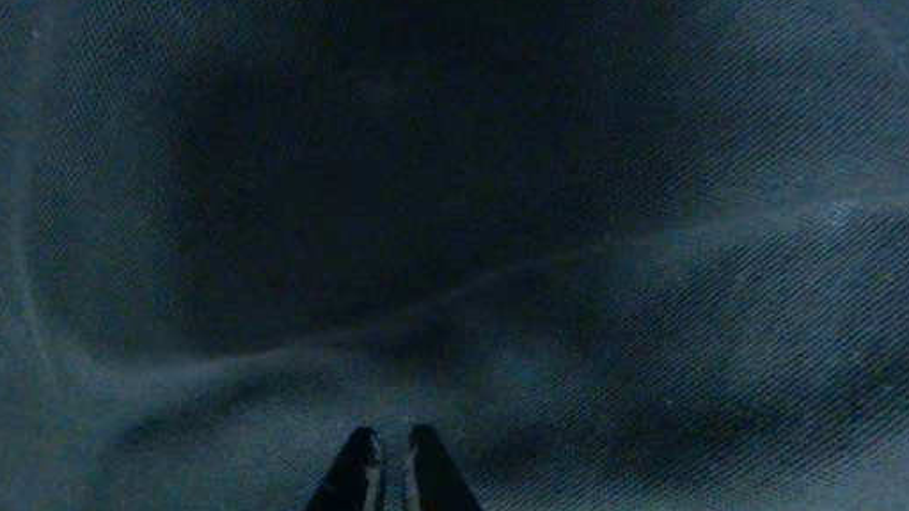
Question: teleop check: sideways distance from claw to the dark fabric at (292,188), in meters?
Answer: 0.021 meters left, roughly.

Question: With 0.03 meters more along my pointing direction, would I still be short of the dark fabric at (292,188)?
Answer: Yes.

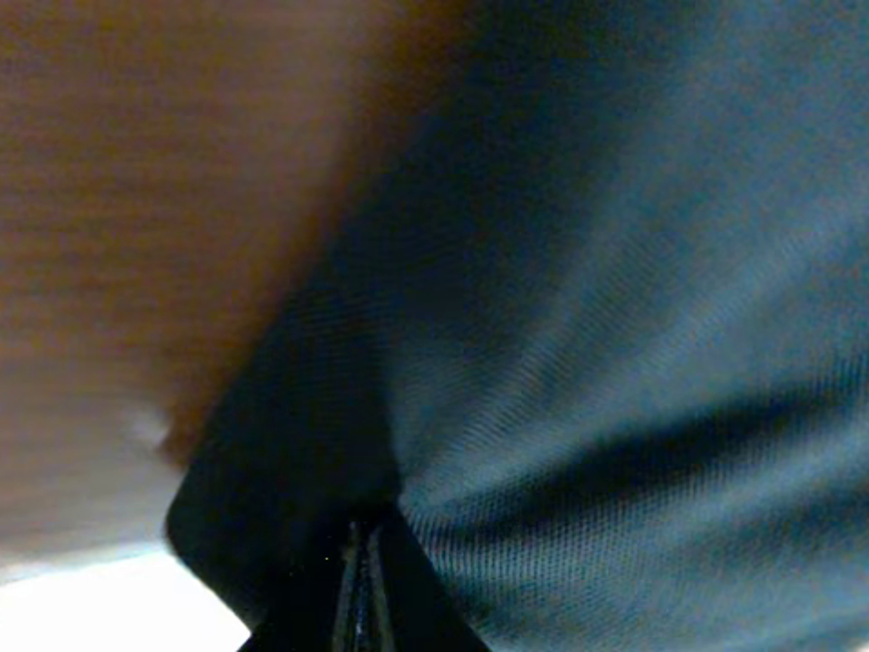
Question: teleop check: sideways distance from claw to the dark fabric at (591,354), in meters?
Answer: 0.039 meters right, roughly.

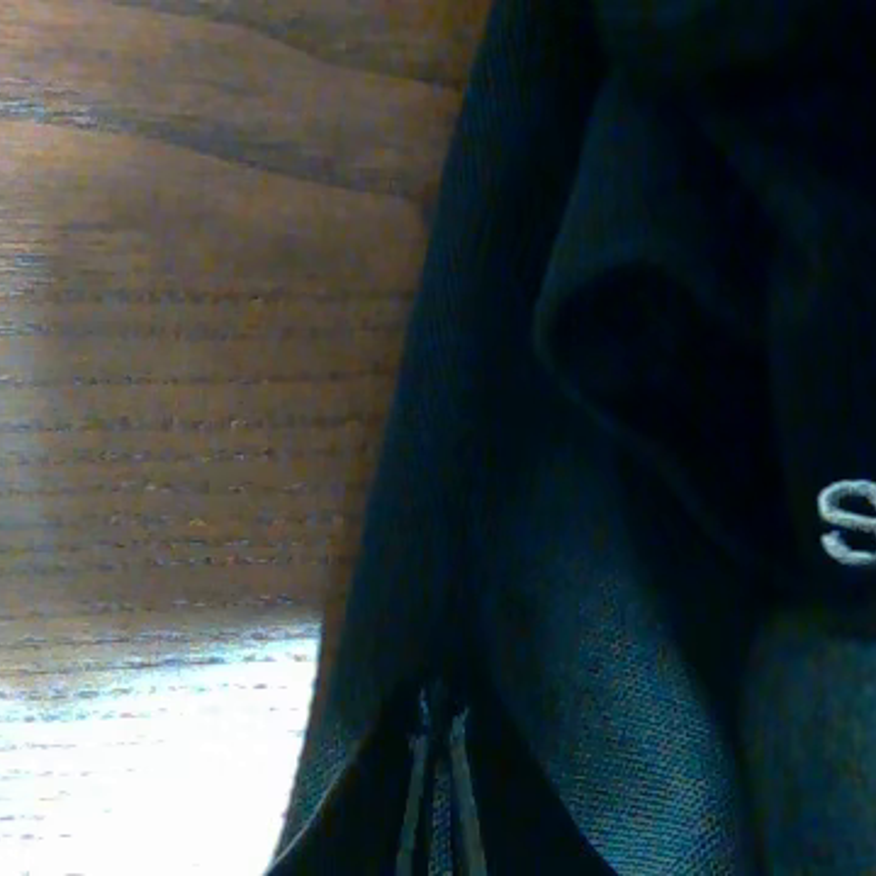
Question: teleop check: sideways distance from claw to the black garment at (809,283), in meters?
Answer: 0.053 meters right, roughly.

